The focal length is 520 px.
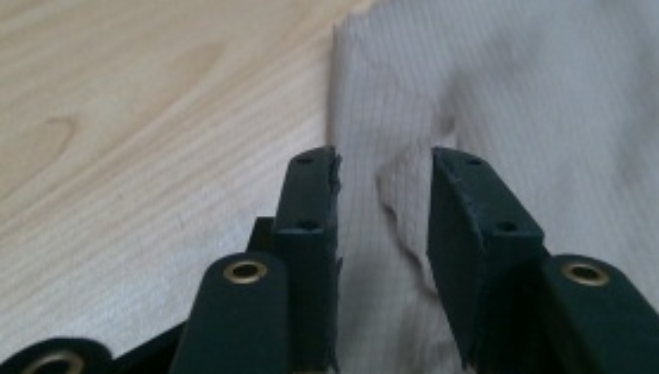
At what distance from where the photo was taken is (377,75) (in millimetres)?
164

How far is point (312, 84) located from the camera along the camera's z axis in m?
0.160

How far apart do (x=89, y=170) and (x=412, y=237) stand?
0.089 meters

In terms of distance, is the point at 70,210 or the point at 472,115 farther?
the point at 472,115

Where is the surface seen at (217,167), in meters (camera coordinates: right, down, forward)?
(-0.031, -0.005, 0.144)

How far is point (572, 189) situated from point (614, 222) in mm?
14

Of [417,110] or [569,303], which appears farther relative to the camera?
[417,110]

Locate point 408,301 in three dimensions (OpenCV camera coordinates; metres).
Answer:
(0.019, 0.028, 0.129)

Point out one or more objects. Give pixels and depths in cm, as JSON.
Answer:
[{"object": "cloth", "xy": [591, 79], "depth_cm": 16.8}]

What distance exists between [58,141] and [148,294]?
54mm

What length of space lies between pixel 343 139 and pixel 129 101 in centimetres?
6.5

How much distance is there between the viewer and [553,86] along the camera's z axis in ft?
0.542

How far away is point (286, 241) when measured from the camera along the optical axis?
0.256 ft

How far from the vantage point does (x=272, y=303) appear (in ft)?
0.215

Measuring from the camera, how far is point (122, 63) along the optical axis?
16.0 cm

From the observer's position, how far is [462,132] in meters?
0.155

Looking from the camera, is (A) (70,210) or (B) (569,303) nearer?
(B) (569,303)

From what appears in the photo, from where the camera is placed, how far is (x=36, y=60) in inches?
6.21
